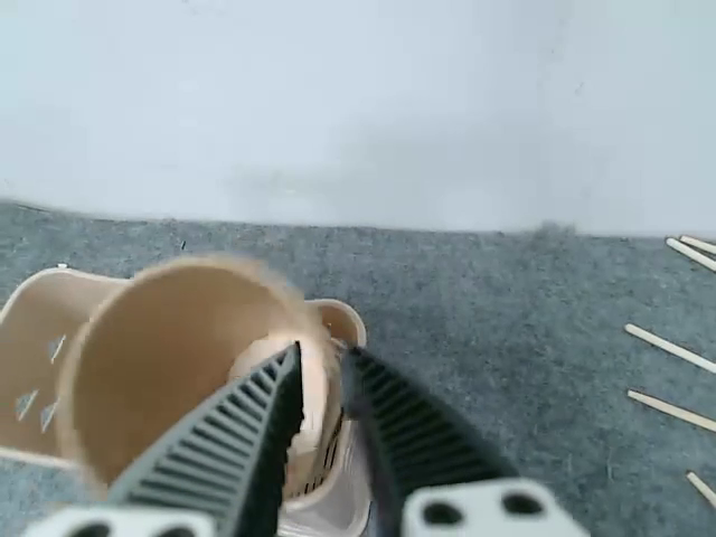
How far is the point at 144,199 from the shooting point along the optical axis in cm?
44.6

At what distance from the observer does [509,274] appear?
1.259 feet

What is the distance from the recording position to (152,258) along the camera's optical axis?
0.415m

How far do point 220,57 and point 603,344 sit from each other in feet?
1.033

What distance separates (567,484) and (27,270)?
43.2 cm

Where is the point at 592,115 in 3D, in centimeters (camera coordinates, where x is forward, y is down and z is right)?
(31.9, -9.7, 14.9)

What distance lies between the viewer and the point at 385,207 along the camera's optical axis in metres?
0.418

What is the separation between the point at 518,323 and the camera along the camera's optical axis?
362 millimetres

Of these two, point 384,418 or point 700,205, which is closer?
point 384,418

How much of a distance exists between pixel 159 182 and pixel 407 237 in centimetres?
21.3

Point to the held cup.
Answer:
(168, 359)

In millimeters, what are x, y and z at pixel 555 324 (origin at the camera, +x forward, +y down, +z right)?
(359, 39, 142)

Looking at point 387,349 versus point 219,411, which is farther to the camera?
point 387,349

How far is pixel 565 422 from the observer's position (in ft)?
1.064

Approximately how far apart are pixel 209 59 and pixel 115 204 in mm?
187

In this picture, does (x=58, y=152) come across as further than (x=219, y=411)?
Yes

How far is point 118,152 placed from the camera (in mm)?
399

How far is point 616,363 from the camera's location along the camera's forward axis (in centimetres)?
34.2
